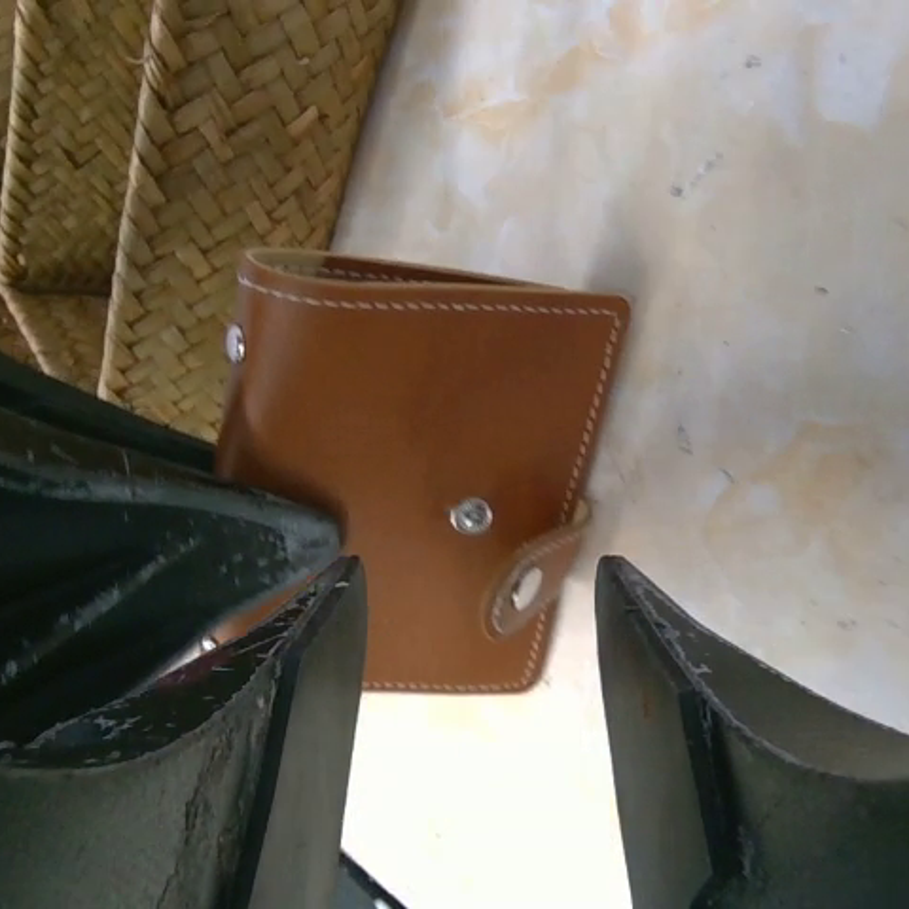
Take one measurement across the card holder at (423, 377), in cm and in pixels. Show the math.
Real size: about 8.1 cm
Opposite edges: (218, 450), (587, 507)
Size in the image = sqrt((587 - 218)^2 + (507 - 450)^2) = 373 px
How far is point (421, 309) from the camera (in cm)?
14.8
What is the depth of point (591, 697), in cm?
19.8
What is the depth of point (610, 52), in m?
0.168
